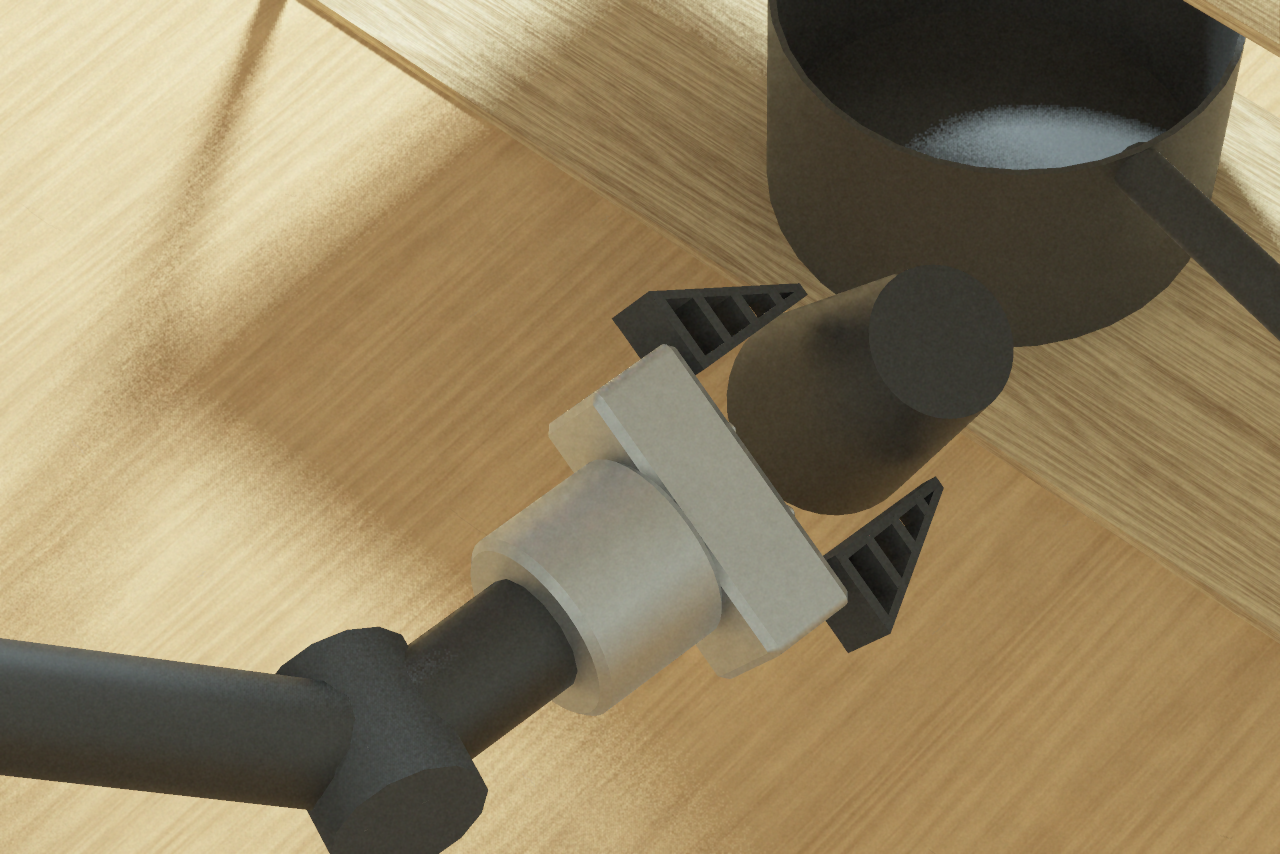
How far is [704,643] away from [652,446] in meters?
0.077

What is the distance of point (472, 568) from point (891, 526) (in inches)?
5.72

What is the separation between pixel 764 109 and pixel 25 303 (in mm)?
336

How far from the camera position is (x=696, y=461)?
55.03 inches

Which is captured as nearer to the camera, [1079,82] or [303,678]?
[303,678]

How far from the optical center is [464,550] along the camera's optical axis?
173.5 cm

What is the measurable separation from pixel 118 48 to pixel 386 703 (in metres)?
0.638

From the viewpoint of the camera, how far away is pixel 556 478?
1.757 meters

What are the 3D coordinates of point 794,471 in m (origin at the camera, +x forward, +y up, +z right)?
(1.470, -0.015, 0.054)

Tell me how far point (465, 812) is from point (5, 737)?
6.35 inches

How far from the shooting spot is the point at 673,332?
1.417m

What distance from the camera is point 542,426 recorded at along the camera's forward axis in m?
1.774

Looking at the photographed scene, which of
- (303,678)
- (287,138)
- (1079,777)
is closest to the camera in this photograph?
(303,678)

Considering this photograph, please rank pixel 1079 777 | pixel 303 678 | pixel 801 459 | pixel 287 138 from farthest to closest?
pixel 287 138
pixel 1079 777
pixel 801 459
pixel 303 678

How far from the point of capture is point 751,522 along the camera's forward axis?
4.592 ft

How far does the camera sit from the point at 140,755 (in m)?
1.297

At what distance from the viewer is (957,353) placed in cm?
141.5

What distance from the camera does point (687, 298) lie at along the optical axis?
1423 mm

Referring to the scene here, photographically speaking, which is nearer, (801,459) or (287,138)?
(801,459)

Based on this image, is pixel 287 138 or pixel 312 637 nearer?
pixel 312 637

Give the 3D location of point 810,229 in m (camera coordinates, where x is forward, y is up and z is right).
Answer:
(1.796, 0.084, 0.072)

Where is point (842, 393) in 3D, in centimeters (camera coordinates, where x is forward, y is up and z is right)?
(142.3, 1.1, 6.8)

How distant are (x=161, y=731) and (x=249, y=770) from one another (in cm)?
3.4
